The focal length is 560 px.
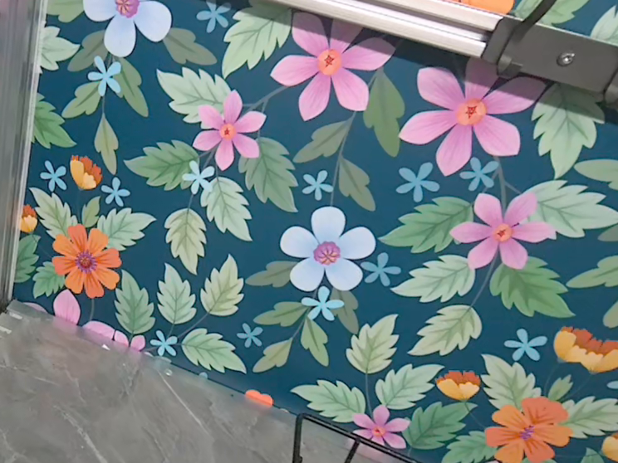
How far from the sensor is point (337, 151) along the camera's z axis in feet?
1.861

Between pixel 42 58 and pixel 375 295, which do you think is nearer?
pixel 42 58

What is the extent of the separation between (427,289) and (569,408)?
17.9 cm

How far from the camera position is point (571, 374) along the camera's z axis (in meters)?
0.649

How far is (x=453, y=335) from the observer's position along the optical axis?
0.638 meters

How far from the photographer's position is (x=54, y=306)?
63.6 centimetres

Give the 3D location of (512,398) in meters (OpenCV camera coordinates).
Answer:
(0.191, 0.162, 0.662)

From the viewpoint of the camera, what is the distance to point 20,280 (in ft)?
2.055

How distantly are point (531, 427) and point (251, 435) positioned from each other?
28.4cm

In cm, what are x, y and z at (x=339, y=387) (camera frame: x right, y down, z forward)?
(2.7, 16.4, 66.3)

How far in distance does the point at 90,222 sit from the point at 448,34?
376mm

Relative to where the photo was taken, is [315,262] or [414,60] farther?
[315,262]

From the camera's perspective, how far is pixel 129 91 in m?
0.542

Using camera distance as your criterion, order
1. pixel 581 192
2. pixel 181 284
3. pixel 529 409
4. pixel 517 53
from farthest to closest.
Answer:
pixel 529 409, pixel 181 284, pixel 581 192, pixel 517 53

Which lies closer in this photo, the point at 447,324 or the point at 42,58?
the point at 42,58

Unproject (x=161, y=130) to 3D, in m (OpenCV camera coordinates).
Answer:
(-0.149, -0.096, 0.558)

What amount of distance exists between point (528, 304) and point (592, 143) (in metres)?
0.145

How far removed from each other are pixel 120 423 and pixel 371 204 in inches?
12.51

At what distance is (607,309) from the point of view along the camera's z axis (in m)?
0.623

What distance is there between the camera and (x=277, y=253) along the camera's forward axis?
0.607m

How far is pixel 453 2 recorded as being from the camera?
50.1cm

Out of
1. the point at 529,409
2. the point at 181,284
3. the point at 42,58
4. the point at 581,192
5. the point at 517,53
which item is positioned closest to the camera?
the point at 517,53
